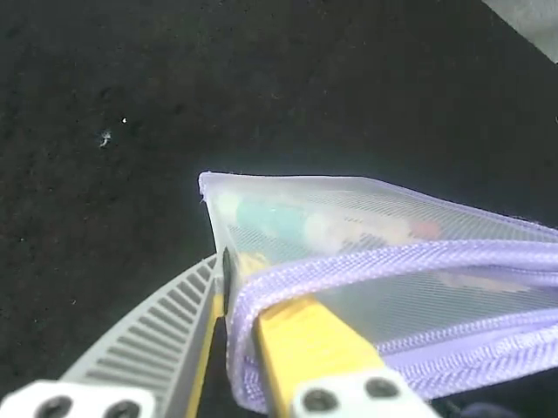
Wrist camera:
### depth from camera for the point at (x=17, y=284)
27.3 cm

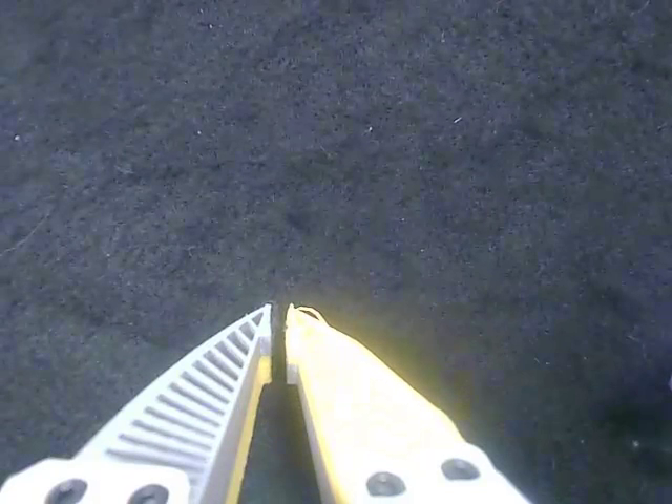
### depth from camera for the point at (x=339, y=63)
15.1 cm

